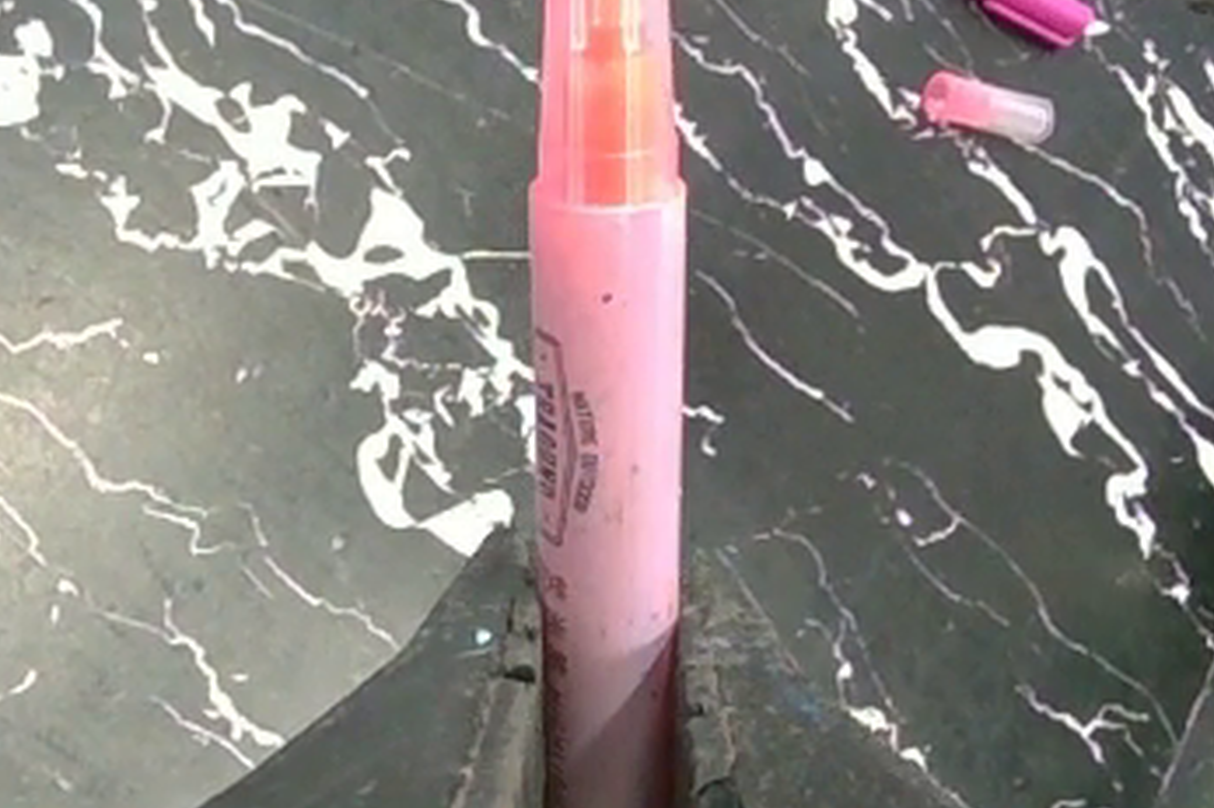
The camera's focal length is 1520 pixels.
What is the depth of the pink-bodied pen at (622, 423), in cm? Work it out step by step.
Actual span ≈ 1.0 cm
Edge pixels: (537, 423), (680, 423)
Apparent span = 680 - 537 = 143 px
Depth = focal length × actual span / apparent span = 1520 × 1.0 / 143 = 10.6 cm
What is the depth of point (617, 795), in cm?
11.6
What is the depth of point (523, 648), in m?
0.113
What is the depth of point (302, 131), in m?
0.327
